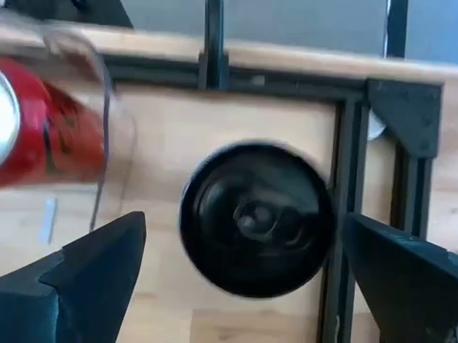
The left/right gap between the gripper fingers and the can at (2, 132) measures 10.2 centimeters to the left.
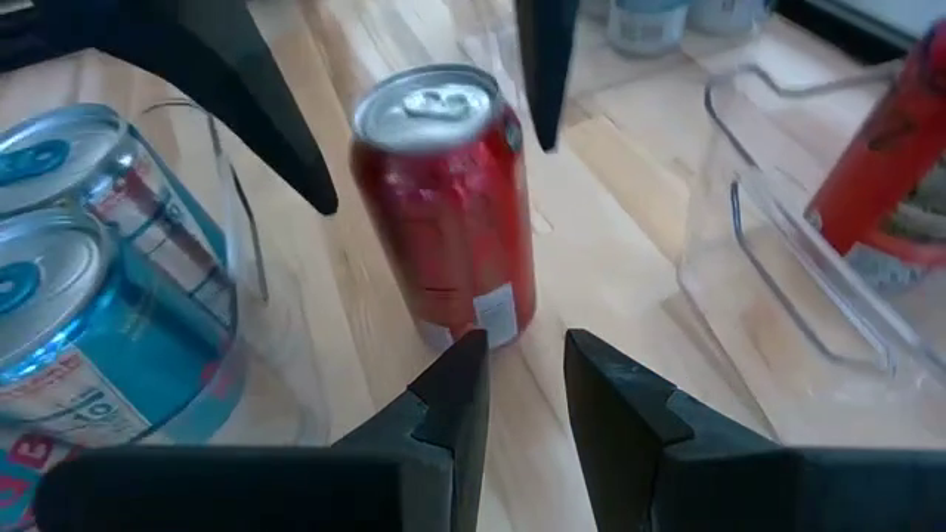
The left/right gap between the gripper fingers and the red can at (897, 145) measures 15.5 centimeters to the right.
